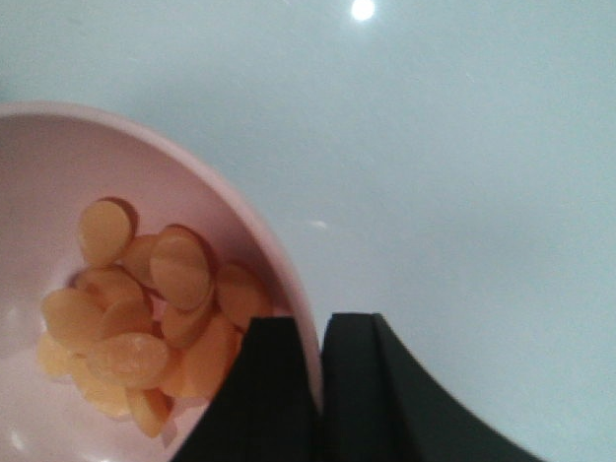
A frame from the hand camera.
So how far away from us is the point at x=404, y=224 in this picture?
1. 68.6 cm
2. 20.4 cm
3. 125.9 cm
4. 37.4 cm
2. 20.4 cm
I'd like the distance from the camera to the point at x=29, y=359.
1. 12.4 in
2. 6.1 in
2. 6.1 in
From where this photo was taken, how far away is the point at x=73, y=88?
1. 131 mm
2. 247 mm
2. 247 mm
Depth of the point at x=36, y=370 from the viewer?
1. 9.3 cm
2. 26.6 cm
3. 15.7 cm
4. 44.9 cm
3. 15.7 cm
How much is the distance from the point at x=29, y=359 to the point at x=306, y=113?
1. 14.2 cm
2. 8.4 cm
1. 14.2 cm
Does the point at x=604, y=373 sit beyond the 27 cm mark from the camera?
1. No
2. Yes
1. No
